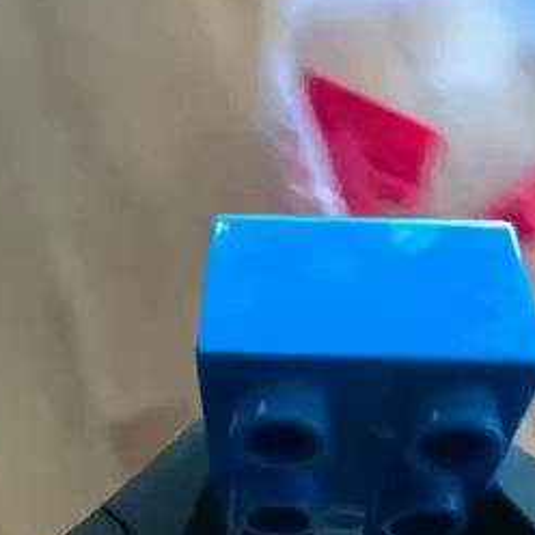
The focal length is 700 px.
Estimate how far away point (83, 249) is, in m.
0.278
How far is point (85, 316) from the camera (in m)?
0.274
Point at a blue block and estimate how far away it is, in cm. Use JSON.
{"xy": [369, 344], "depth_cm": 6.5}
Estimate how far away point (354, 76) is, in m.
0.325
